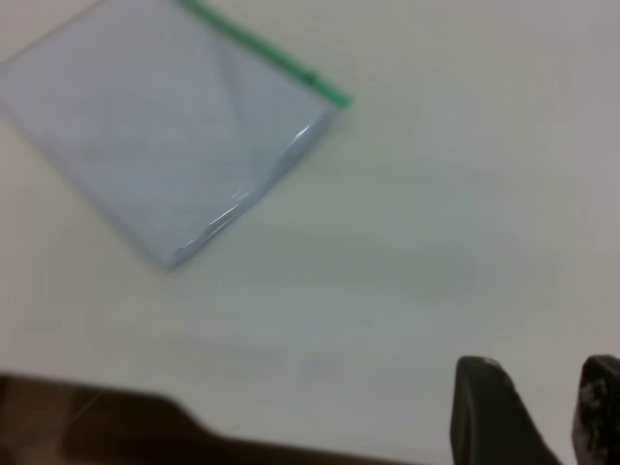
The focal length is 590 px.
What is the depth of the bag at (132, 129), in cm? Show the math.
True span ~ 23.6 cm
Edge pixels: (76, 186), (235, 26)
Span in pixels = sqrt((235 - 76)**2 + (186 - 26)**2) = 226 px
Distance from the camera = focal length * true span / span in pixels = 590 * 23.6 / 226 = 61.6 cm
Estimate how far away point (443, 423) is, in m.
0.448
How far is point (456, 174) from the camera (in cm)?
53.9
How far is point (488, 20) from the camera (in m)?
0.616
